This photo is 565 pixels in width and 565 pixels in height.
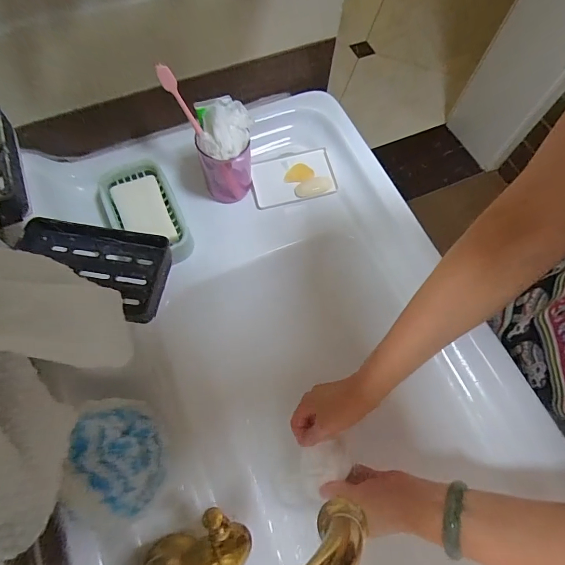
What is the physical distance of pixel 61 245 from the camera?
1.110 feet

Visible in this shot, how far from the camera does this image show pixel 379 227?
495 millimetres

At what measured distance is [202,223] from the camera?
0.507 m

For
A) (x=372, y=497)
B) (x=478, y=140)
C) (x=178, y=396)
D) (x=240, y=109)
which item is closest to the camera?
(x=372, y=497)

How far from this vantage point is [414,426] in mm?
491

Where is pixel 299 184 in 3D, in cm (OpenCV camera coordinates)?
(2.4, -14.1, 52.8)

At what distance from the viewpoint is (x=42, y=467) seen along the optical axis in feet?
0.497

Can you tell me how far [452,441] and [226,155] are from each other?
45.1 cm

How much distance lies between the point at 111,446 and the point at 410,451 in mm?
372

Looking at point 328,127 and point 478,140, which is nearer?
point 328,127

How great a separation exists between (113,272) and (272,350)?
0.920 feet

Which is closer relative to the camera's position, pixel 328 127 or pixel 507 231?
pixel 507 231

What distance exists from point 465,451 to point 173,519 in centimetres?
34.9

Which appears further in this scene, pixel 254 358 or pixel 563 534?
pixel 254 358

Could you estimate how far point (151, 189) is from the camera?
0.481 m

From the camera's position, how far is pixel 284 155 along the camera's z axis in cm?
53.9

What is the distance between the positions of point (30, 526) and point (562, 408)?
2.082ft

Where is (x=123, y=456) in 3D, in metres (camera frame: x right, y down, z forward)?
(-0.129, 0.141, 0.297)

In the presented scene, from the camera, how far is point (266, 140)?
1.801 ft

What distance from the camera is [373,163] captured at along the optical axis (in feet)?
1.728

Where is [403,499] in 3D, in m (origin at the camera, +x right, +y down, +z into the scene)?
(0.125, 0.225, 0.380)

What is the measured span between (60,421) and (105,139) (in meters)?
0.443

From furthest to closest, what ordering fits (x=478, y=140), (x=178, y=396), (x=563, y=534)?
(x=478, y=140)
(x=178, y=396)
(x=563, y=534)
